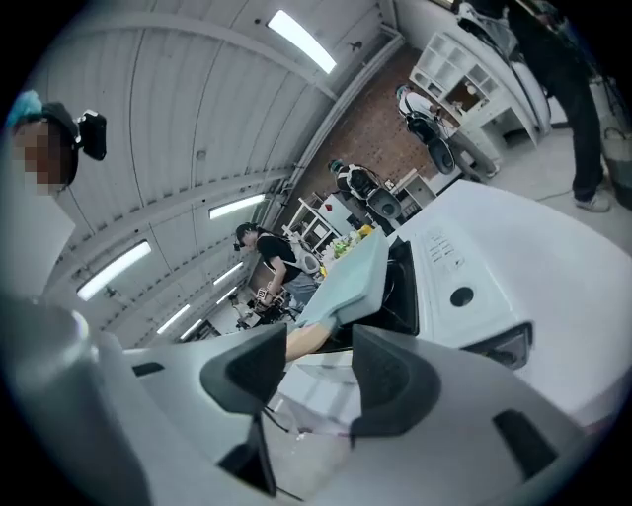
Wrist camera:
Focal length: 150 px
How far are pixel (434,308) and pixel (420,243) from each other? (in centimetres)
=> 16.2
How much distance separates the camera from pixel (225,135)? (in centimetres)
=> 154.6
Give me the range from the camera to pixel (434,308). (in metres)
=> 0.122
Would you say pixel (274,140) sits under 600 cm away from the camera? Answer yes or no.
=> Yes
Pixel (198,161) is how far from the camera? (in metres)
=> 1.528
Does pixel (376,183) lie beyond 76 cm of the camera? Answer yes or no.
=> Yes
